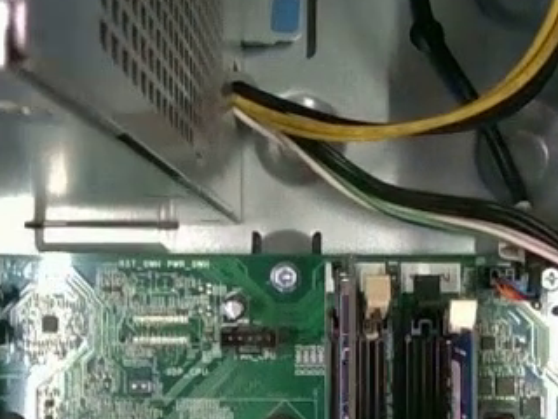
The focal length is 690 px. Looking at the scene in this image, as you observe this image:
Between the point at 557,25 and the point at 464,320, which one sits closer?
the point at 557,25

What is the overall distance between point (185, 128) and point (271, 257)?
3.14 inches

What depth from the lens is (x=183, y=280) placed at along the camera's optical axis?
7.56 inches

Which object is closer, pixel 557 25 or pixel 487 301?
pixel 557 25

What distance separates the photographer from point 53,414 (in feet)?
0.622

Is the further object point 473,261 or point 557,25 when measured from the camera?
point 473,261

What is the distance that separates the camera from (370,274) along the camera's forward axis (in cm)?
17.8

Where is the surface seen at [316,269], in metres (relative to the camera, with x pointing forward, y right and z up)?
(0.190, 0.010, -0.017)

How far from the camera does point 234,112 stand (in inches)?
7.32

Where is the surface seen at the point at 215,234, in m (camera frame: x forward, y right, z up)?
(0.201, -0.018, -0.008)

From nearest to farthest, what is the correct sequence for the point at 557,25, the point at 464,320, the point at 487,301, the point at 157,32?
the point at 157,32 < the point at 557,25 < the point at 464,320 < the point at 487,301

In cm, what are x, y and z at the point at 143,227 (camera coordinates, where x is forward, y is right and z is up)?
(20.0, -3.8, -0.6)

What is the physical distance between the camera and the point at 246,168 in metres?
0.205

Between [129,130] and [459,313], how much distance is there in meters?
0.110

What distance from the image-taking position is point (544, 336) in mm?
185

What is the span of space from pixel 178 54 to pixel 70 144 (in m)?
0.037

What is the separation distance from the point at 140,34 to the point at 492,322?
0.444 feet

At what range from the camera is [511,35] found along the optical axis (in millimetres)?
206

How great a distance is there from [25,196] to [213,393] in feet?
0.259

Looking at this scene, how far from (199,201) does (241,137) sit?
68 mm

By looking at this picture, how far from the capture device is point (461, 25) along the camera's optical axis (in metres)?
0.207

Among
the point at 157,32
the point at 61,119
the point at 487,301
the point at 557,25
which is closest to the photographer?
the point at 61,119

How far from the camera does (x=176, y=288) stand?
7.56 inches
